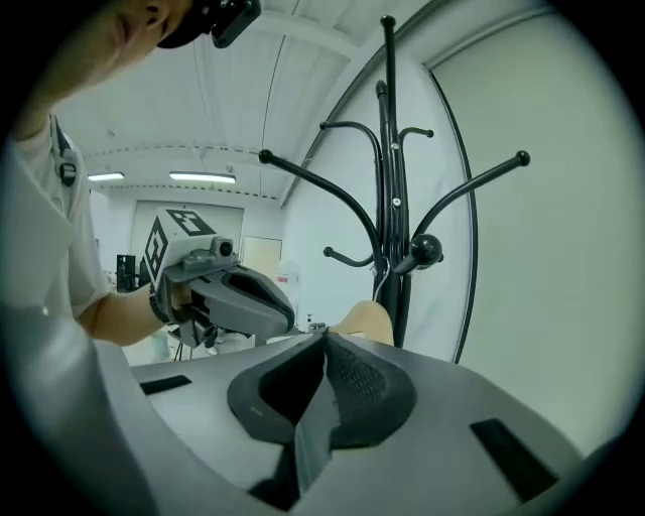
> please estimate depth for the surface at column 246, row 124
Approximately 1.51 meters.
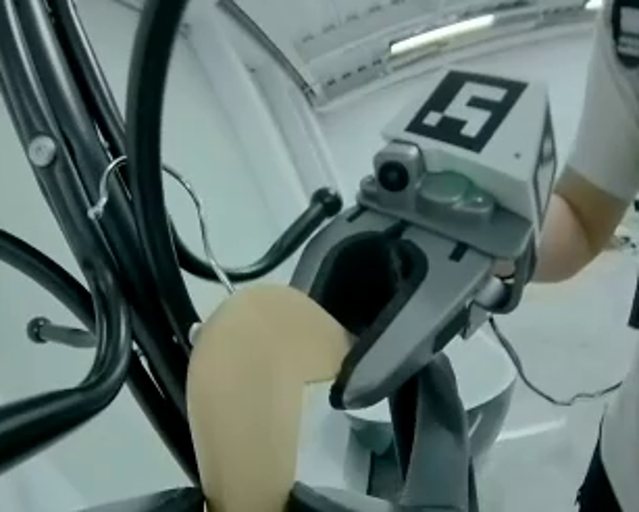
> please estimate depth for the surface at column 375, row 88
Approximately 5.16 meters.
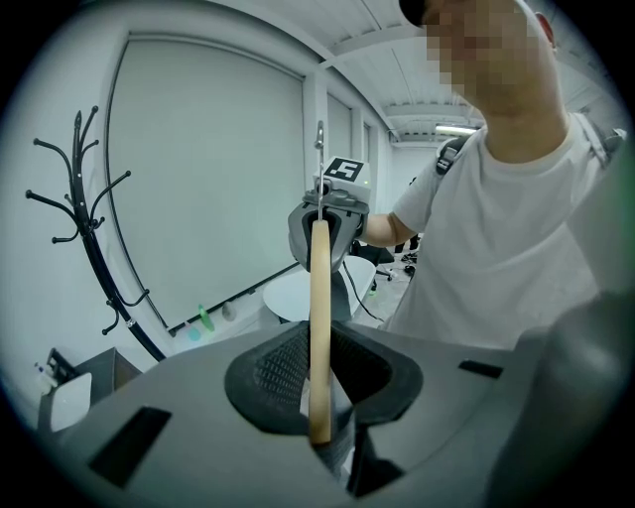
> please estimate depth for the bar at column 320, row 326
Approximately 0.10 meters.
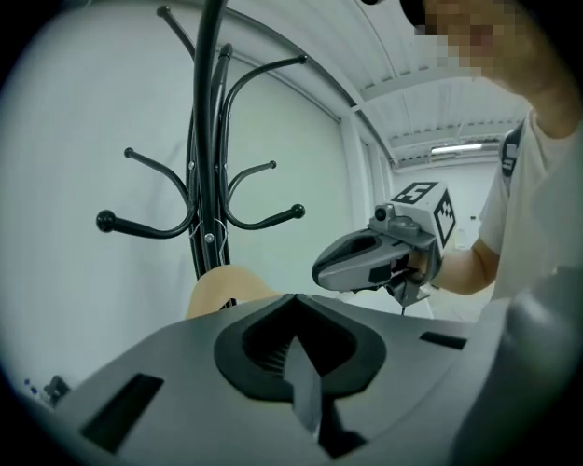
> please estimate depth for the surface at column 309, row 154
Approximately 1.12 meters.
